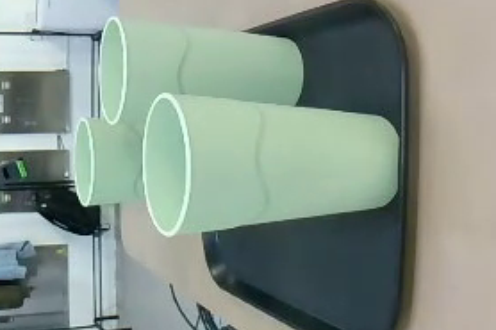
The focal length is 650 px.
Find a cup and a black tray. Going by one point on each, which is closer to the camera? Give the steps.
Cup: at (225, 163), depth ≈ 36.0 cm
Black tray: at (325, 273), depth ≈ 51.5 cm
Depths: 36.0 < 51.5
Closer to the camera: cup
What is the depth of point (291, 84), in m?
0.53
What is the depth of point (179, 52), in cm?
47.9
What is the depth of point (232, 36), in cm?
51.0
